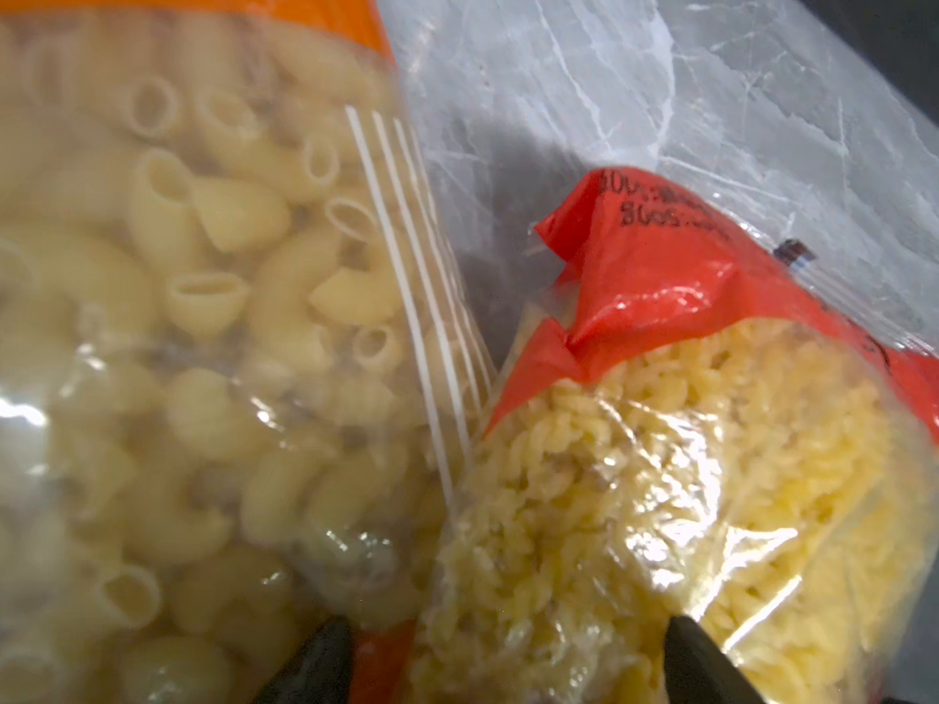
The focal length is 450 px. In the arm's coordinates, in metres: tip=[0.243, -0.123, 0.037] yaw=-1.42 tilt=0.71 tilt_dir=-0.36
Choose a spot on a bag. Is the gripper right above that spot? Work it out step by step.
Bag: pixel (712, 467)
Going straight down, the gripper lands at: (509, 647)
Error right in the image ≈ 0.031 m
Error up in the image ≈ 0.035 m
Image right, in the arm's axes = (cos(yaw), sin(yaw)) = (cos(-1.42), sin(-1.42)) = (0.150, -0.989)
Image up, in the arm's axes = (-sin(yaw), cos(yaw)) = (0.989, 0.150)
Move = error right × image right + error up × image up = 0.031 × (0.150, -0.989) + 0.035 × (0.989, 0.150) = (0.039, -0.025) m
New position = tip + move = (0.243, -0.123) + (0.039, -0.025) = (0.282, -0.148) m
Length of the move = √(0.039² + (-0.025)²) = 0.046 m
Lined up (within 0.02 m)? 0.046 ≥ 0.02, so no
